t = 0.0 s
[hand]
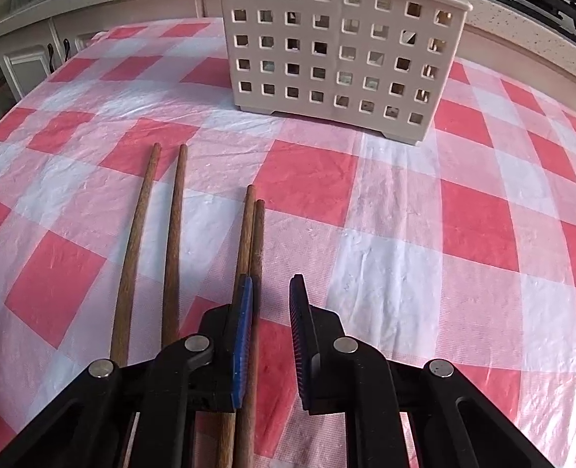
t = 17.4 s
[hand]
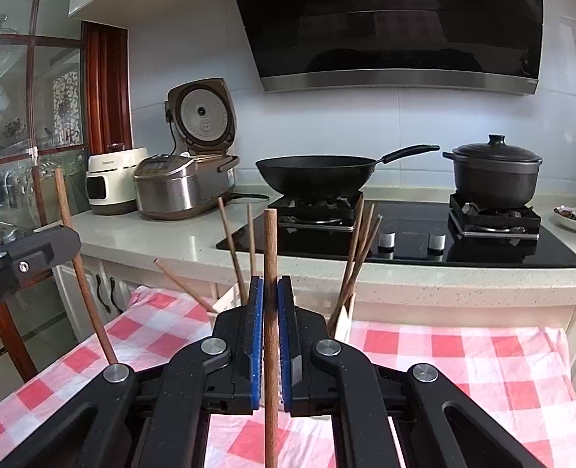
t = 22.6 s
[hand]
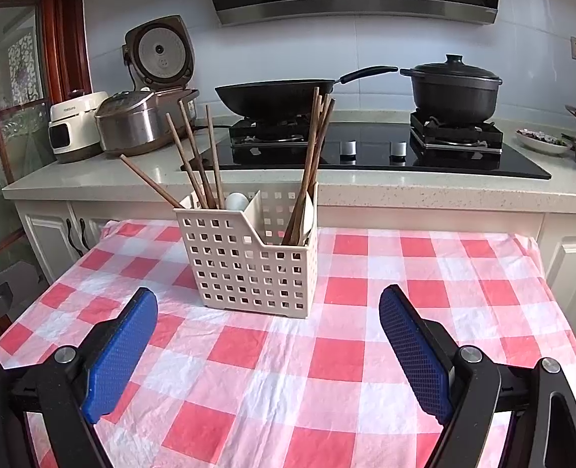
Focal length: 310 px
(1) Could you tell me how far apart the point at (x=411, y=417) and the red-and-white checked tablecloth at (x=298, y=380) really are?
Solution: ~12.1 centimeters
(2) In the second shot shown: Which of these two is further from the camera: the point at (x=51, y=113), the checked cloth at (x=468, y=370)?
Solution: the point at (x=51, y=113)
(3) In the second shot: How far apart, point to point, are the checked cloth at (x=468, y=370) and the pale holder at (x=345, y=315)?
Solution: ~24.1 centimeters
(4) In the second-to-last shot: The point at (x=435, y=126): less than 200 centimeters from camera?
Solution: yes
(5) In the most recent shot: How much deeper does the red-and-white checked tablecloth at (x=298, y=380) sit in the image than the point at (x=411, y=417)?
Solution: ~5.4 centimeters
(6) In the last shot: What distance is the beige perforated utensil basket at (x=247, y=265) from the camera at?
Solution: ~34.1 centimeters
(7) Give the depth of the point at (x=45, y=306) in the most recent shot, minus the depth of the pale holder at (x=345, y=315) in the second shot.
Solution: 5.7 centimeters
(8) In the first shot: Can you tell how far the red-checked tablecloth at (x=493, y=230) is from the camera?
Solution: ~16.1 centimeters
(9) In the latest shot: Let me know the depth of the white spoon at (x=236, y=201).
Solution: ~37.1 centimeters
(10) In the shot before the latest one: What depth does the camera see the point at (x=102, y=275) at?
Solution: ~75.7 centimeters
